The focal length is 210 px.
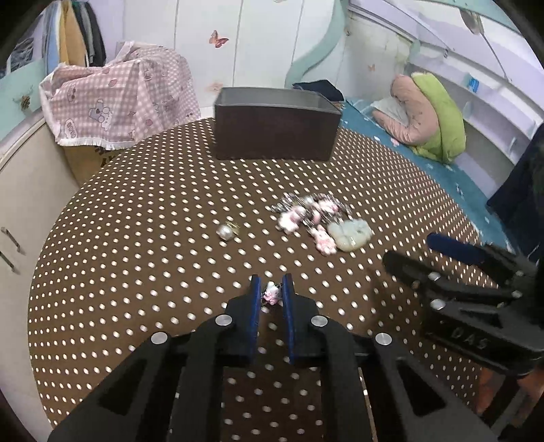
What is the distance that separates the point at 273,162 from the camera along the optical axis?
23.8 cm

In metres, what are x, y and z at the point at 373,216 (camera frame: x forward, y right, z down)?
(0.197, 0.102, -0.012)

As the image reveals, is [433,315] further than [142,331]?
No

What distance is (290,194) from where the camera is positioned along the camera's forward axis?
20.0cm

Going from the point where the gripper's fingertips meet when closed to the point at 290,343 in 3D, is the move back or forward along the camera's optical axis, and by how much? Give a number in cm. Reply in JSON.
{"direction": "back", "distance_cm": 6.1}

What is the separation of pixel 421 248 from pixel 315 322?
168 millimetres

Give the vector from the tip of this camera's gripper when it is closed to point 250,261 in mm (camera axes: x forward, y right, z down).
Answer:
(20, -16, -10)

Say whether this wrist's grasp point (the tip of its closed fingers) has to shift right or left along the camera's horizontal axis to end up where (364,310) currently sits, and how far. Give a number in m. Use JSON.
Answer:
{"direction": "right", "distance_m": 0.066}

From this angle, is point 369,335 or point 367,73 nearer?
point 369,335

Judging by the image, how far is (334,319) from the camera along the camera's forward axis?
12.8cm

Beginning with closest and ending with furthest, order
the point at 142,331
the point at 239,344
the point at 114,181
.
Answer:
the point at 239,344 → the point at 142,331 → the point at 114,181

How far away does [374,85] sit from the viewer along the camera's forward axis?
137.4 centimetres

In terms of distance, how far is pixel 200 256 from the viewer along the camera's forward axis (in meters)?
0.15

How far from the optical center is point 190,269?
0.460 ft

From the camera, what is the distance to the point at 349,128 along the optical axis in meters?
1.10

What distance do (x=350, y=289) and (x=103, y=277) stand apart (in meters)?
0.19

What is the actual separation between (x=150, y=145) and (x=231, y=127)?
0.465 ft

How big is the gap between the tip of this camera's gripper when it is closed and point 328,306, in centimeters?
4.2

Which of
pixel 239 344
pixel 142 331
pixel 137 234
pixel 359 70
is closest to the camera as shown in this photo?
pixel 239 344

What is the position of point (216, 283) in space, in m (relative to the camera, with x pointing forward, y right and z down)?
(0.137, -0.039, 0.038)

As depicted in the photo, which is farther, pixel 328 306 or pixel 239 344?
pixel 328 306

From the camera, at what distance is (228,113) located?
0.19m

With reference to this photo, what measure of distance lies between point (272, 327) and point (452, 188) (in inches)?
51.35

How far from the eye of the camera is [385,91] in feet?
4.69

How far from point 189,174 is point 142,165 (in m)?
0.08

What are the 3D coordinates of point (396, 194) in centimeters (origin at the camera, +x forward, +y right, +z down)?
(22.9, 15.4, -4.1)

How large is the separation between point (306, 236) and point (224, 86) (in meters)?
1.44
